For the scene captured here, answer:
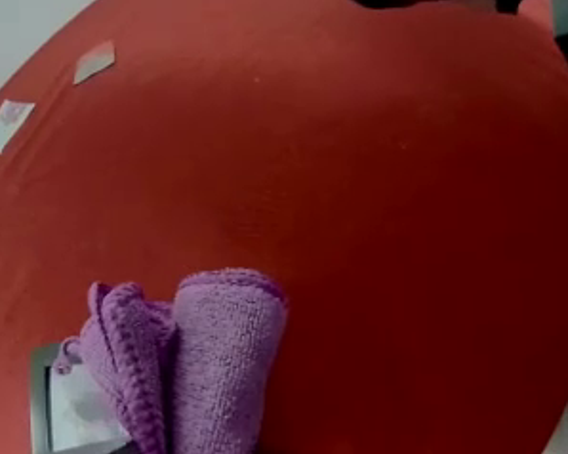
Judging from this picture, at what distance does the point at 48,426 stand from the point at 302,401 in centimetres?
15.0

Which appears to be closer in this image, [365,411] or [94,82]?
[365,411]

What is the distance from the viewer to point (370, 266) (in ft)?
0.516

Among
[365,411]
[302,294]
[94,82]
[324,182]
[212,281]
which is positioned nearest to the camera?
[212,281]

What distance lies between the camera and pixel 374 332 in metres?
0.140

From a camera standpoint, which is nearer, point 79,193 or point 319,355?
point 319,355

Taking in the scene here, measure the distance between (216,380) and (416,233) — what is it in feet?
0.439

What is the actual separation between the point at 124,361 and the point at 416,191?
0.175 m

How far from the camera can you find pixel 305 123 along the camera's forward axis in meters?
0.211

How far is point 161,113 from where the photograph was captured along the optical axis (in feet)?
0.777

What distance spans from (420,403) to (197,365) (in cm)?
10.9

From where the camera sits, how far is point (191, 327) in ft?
0.286

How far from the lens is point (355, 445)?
0.374 ft

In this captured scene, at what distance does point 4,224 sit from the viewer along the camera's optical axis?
0.647 feet

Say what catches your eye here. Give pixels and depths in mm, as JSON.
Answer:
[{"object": "cloth", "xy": [206, 401], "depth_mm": 73}]

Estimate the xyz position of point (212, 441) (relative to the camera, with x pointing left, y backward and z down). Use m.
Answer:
(0.016, -0.067, 0.061)

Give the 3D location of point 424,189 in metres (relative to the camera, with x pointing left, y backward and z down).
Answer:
(-0.082, -0.179, -0.023)

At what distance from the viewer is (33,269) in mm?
168
